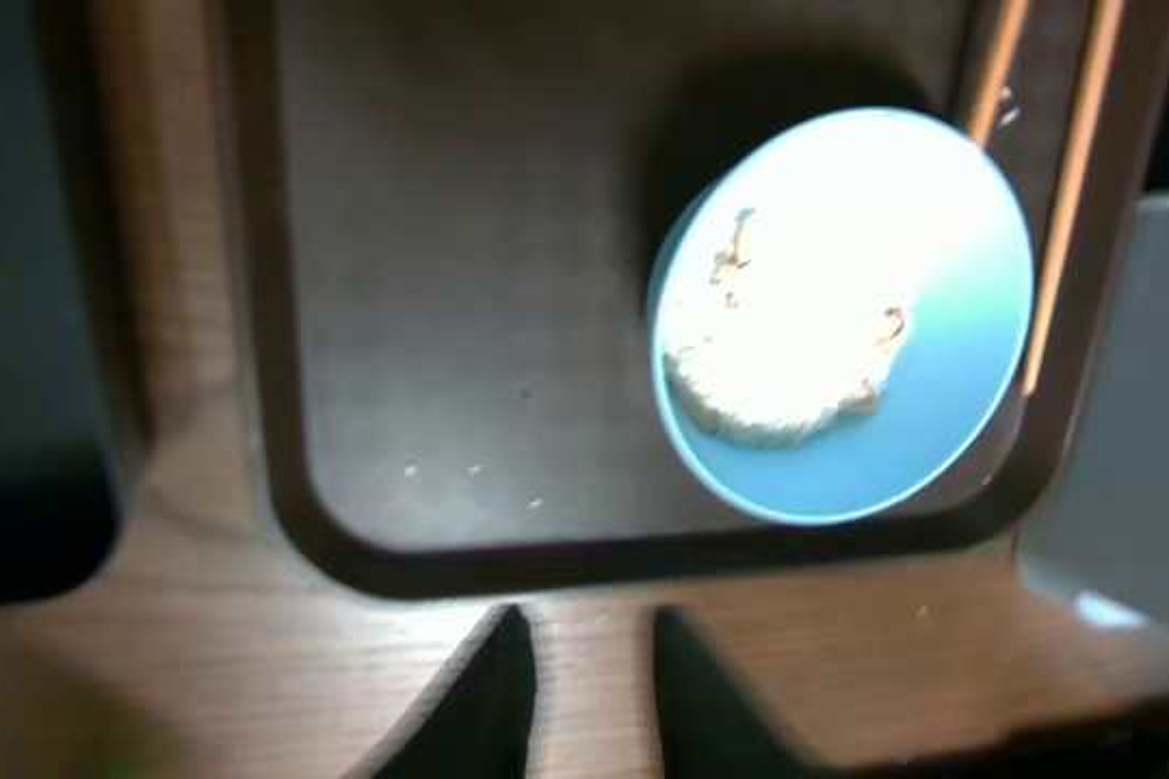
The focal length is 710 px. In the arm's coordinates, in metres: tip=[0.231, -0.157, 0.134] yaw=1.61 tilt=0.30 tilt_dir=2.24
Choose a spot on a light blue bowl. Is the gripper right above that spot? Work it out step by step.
Light blue bowl: pixel (873, 165)
Where the gripper would land: (474, 376)
Error right in the image ≈ 0.120 m
Error up in the image ≈ 0.066 m
Image right, in the arm's axes = (cos(yaw), sin(yaw)) = (cos(1.61), sin(1.61)) = (-0.039, 0.999)
Image up, in the arm's axes = (-sin(yaw), cos(yaw)) = (-0.999, -0.039)
Move = error right * image right + error up * image up = 0.120 * (-0.039, 0.999) + 0.066 * (-0.999, -0.039) = (-0.071, 0.117) m
New position = tip + move = (0.231, -0.157) + (-0.071, 0.117) = (0.160, -0.040) m
Distance to move = sqrt((-0.071)^2 + 0.117^2) = 0.137 m
Lined up (within 0.02 m)? 0.137 >= 0.02, so no
